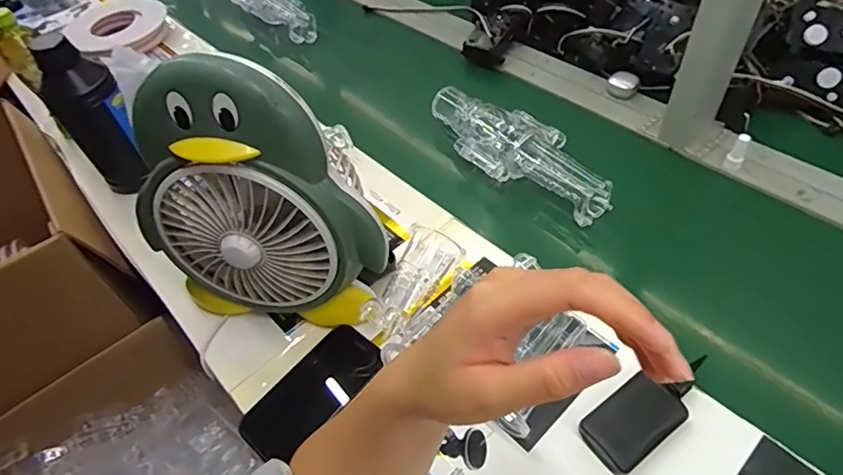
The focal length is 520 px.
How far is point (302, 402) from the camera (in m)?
0.524
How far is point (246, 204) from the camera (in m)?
0.455
